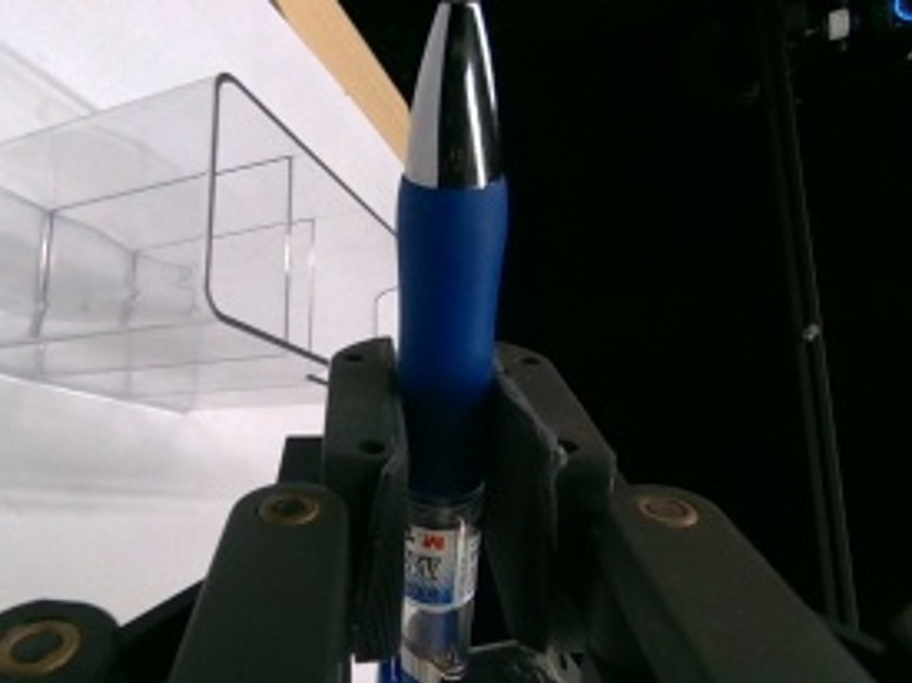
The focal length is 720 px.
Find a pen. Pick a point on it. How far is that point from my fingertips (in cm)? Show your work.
Where the fingertips would meet: pixel (449, 411), depth ≈ 11.2 cm
Pen: pixel (449, 223), depth ≈ 8.8 cm
Forward = object depth - fingertip depth = 8.8 - 11.2 = -2.4 cm
Right of the fingertips ≈ -0.2 cm
Down from the fingertips ≈ -2.3 cm
Straight-line distance = √(forward² + right² + down²) = √((-2.4)² + (-0.2)² + (-2.3)²) = 3.3 cm
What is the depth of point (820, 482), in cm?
103.3
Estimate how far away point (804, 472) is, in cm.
105.4
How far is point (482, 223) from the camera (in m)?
0.089
